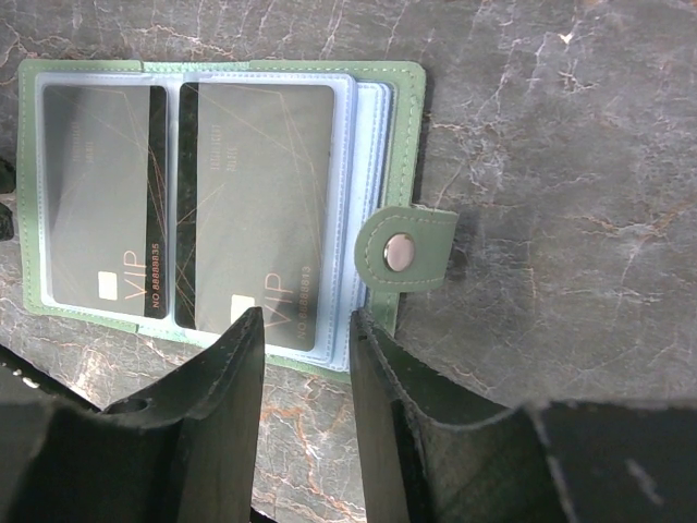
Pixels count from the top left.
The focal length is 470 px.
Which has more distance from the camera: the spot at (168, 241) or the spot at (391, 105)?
spot at (168, 241)
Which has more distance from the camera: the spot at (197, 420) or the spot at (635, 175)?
spot at (635, 175)
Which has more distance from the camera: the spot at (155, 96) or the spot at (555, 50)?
spot at (155, 96)
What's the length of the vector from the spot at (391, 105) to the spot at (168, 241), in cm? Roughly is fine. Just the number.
9
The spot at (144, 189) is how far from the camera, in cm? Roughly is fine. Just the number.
17
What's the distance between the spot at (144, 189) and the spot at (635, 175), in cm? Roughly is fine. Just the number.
16
